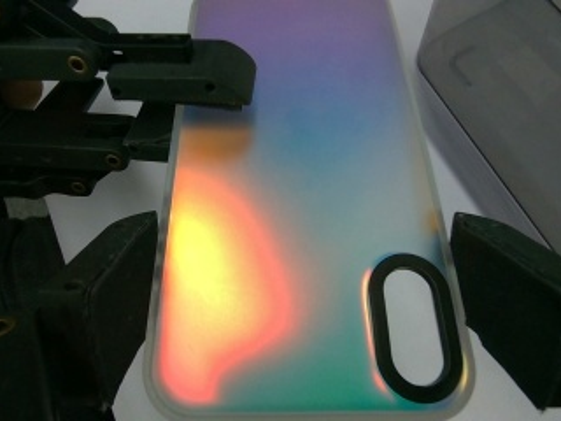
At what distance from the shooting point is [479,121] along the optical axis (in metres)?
0.207

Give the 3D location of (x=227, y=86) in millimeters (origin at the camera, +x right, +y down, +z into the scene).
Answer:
(-15, -35, 107)

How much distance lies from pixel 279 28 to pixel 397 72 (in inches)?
1.74

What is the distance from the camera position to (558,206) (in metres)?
0.185

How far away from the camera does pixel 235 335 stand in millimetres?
84

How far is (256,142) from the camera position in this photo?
0.102 meters

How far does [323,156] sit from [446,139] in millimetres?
154

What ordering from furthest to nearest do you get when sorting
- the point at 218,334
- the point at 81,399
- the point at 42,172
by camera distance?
the point at 42,172 > the point at 218,334 > the point at 81,399

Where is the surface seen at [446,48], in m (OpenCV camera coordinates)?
(0.087, -0.085, 0.202)

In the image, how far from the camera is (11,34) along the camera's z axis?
0.100 meters

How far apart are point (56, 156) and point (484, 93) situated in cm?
19.3

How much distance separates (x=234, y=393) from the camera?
8.0cm

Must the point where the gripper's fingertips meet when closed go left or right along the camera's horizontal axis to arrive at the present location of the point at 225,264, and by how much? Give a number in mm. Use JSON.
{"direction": "left", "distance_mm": 18}

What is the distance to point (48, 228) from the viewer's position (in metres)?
0.345

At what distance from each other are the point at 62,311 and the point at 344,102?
93 mm

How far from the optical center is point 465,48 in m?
0.186

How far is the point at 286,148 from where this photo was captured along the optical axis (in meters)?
0.103

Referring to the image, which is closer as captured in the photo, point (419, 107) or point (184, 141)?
point (184, 141)

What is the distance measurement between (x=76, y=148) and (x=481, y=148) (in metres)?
0.206

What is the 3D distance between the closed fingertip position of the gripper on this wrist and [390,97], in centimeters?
5.1

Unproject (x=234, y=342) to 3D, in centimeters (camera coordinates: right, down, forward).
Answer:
(-1.0, 2.9, 8.3)

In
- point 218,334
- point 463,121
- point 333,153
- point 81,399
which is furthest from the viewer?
point 463,121

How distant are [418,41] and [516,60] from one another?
97 millimetres

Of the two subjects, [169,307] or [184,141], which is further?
[184,141]

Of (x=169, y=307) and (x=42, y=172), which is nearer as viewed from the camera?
(x=169, y=307)

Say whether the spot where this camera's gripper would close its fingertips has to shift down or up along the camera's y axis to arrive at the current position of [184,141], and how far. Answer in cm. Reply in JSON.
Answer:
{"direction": "up", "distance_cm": 2.7}

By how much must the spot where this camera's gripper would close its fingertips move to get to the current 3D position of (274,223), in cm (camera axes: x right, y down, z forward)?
(-0.7, -0.3, -2.0)
